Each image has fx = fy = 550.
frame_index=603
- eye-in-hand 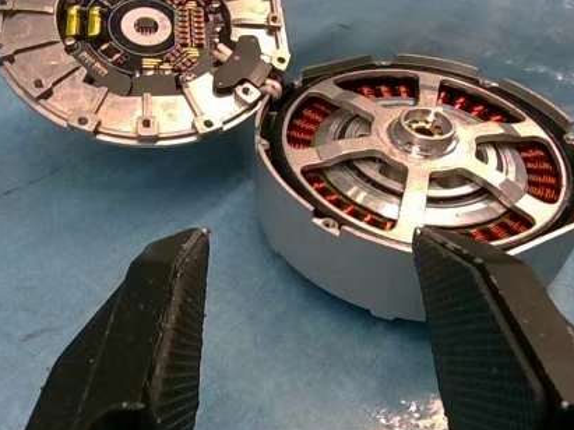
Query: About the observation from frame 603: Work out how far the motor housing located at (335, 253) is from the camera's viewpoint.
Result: 14.3 centimeters
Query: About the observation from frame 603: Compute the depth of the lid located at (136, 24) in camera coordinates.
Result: 17.5 centimeters
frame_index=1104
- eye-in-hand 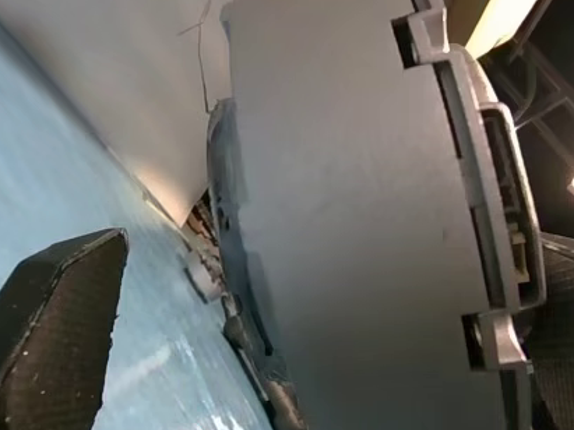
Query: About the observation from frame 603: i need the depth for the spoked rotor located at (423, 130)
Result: 16.5 centimeters
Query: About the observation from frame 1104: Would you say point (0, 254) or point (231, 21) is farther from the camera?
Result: point (0, 254)
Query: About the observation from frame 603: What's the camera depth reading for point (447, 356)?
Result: 9.2 centimeters
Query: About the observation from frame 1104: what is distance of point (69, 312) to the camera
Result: 7.5 centimeters
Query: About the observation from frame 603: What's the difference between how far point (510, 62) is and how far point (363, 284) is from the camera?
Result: 14.1 centimeters
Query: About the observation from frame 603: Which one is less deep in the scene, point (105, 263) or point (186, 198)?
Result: point (105, 263)
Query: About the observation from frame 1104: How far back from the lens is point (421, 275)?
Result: 7.5 centimeters
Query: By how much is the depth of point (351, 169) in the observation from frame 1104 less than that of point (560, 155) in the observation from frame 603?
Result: 8.7 centimeters
